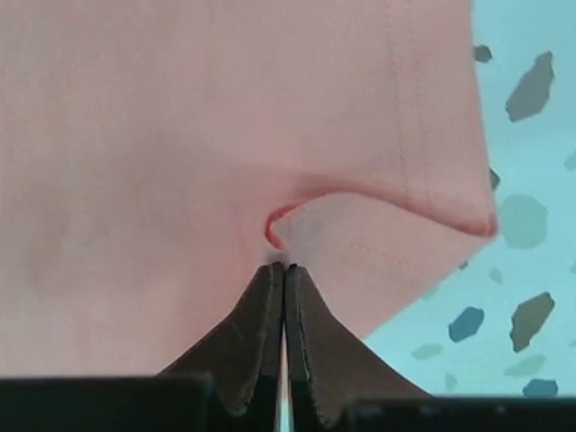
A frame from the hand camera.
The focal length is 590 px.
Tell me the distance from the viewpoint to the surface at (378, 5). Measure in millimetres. 166 millimetres
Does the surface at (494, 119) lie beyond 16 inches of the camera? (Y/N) N
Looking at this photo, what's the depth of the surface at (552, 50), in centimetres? 17.9 centimetres
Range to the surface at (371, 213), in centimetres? 19.1 centimetres
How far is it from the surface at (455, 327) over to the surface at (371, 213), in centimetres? 6.1 centimetres
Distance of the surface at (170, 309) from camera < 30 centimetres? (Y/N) Y
